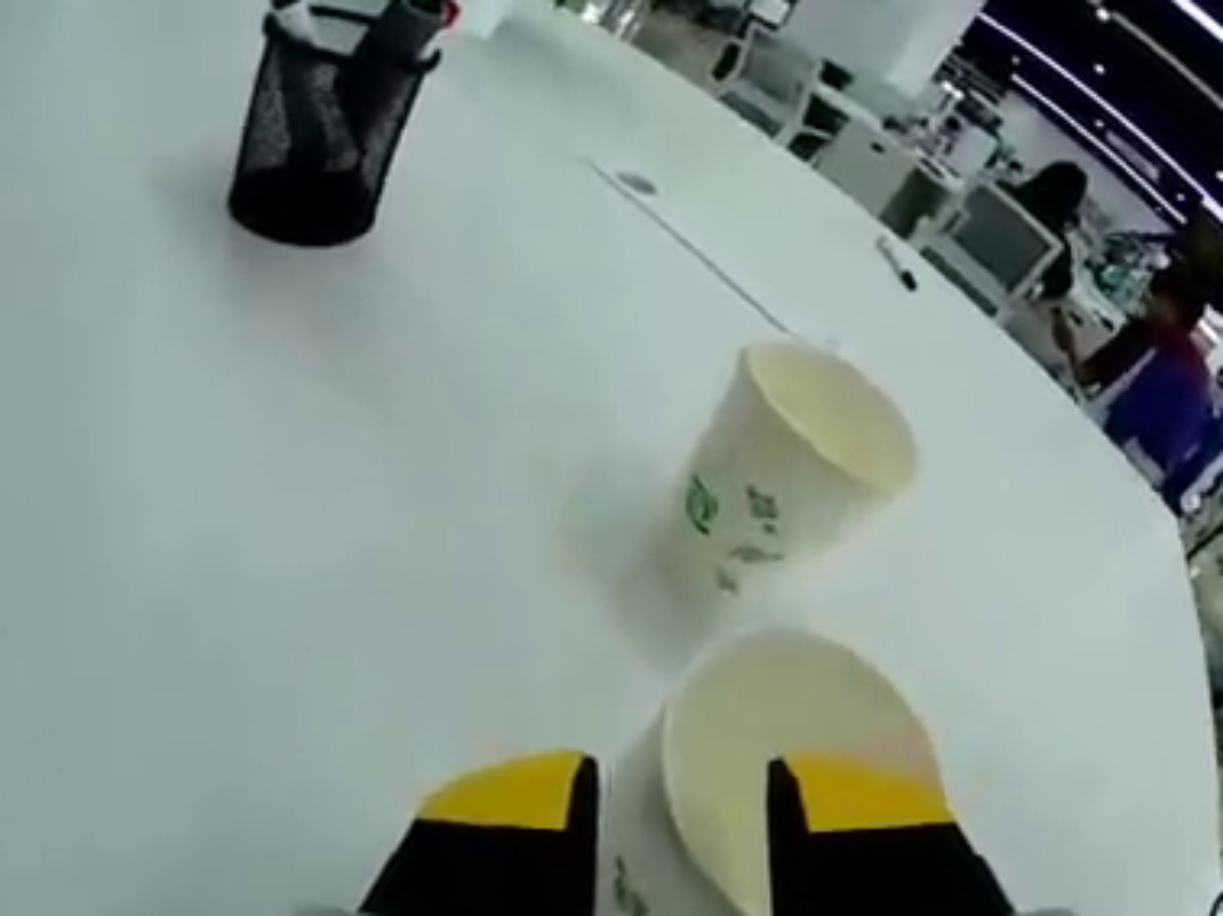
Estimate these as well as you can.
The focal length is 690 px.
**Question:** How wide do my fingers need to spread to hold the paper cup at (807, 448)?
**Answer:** 59 mm

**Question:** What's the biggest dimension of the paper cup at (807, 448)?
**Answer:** 92 mm

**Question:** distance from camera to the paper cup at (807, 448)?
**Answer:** 197 mm

